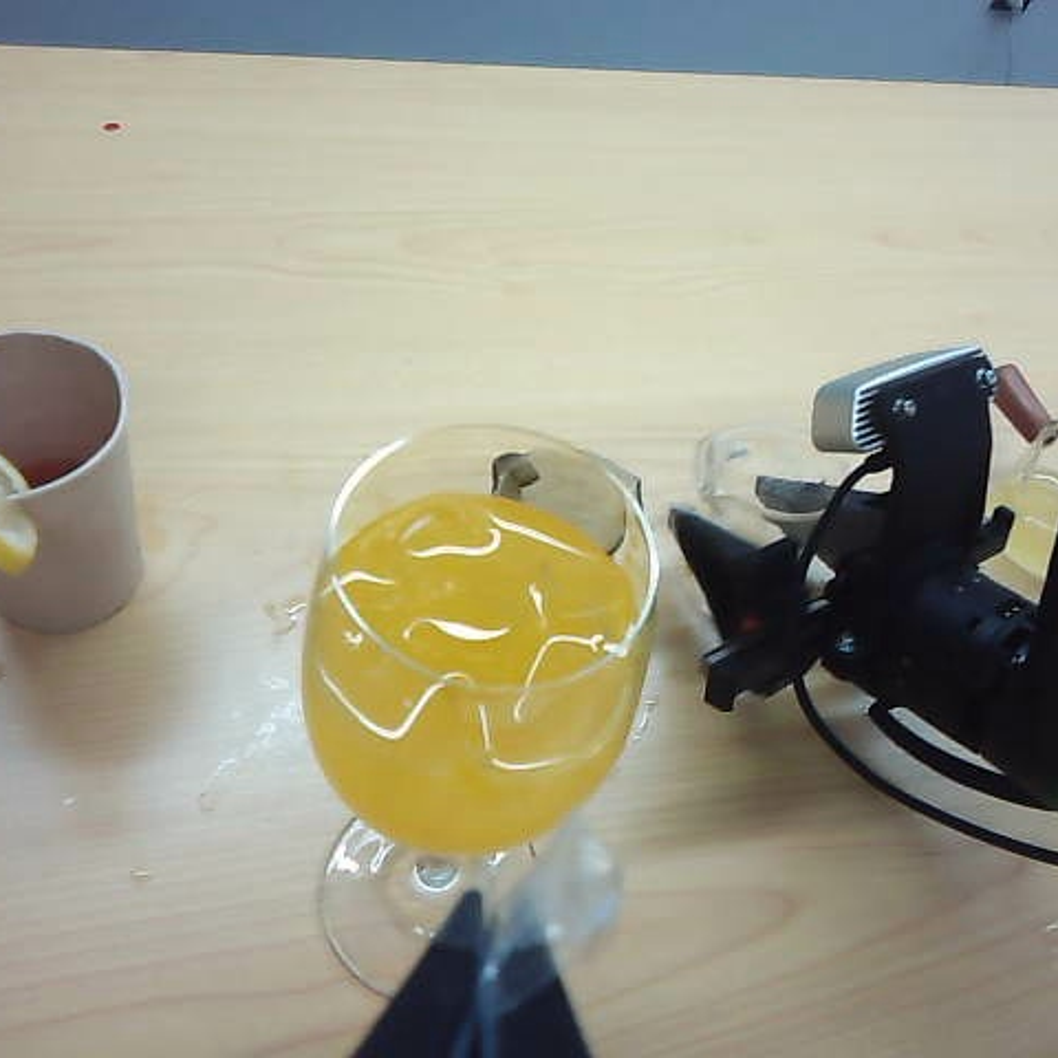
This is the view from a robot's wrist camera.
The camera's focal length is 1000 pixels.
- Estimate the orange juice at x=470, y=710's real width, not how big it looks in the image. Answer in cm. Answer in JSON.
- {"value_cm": 7.0}
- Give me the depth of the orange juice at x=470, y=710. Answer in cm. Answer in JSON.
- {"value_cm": 19.1}
